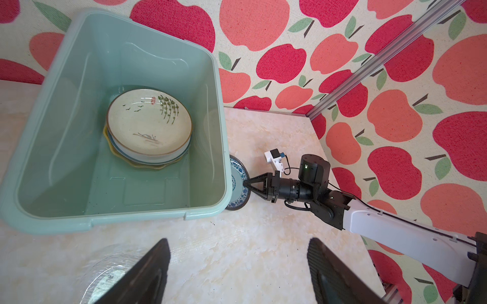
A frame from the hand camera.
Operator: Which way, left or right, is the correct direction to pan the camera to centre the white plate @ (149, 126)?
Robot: Left.
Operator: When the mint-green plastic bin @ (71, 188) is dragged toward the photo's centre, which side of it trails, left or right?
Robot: Left.
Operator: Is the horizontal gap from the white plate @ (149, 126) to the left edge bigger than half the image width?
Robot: No.
